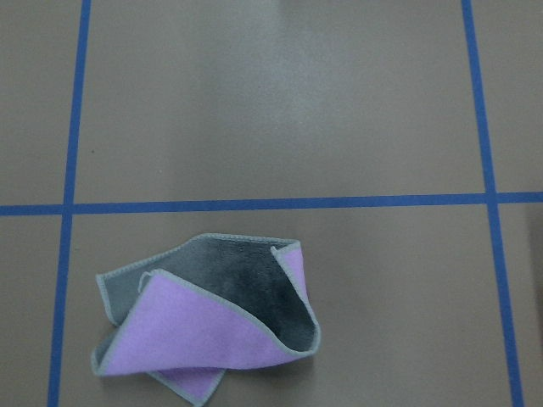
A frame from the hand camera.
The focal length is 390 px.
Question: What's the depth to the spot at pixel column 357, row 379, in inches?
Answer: Close to 13.4 in.

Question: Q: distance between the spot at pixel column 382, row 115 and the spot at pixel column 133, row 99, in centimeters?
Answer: roughly 24.9 cm

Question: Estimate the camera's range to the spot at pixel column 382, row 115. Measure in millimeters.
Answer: The spot at pixel column 382, row 115 sits about 385 mm away.

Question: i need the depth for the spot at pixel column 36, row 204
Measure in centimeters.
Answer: About 37.9 cm from the camera.

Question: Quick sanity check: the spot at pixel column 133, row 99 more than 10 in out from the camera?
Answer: Yes.

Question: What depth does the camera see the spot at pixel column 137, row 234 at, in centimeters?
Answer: Its depth is about 37.0 cm.

